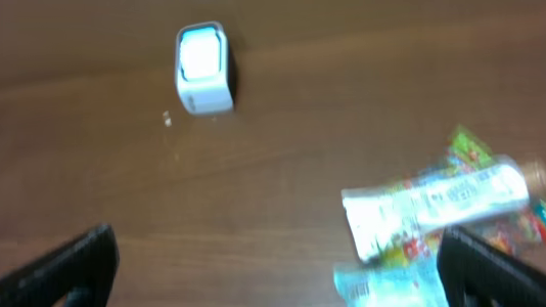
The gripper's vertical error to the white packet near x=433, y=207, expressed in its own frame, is 16.3 centimetres down.
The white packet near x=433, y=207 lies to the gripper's right.
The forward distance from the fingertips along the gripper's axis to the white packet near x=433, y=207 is 21.8 centimetres.
